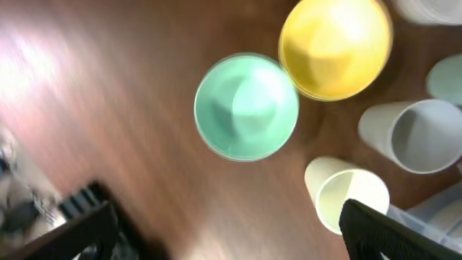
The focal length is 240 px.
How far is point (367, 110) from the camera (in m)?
0.31
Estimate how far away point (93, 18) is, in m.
0.30
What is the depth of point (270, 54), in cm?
30.6
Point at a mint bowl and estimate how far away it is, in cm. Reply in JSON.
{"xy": [247, 106], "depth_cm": 31.7}
